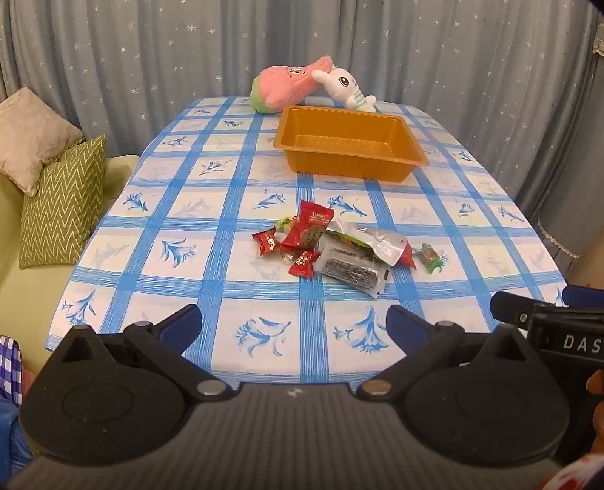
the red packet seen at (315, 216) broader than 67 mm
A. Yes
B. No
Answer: B
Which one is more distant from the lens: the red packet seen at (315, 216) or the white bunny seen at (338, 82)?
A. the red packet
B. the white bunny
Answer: B
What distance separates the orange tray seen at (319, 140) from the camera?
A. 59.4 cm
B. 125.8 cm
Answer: A
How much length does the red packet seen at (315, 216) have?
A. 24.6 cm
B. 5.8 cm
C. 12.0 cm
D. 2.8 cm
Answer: B
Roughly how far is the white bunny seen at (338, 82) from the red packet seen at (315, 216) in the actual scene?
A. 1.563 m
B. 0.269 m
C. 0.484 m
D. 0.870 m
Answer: C
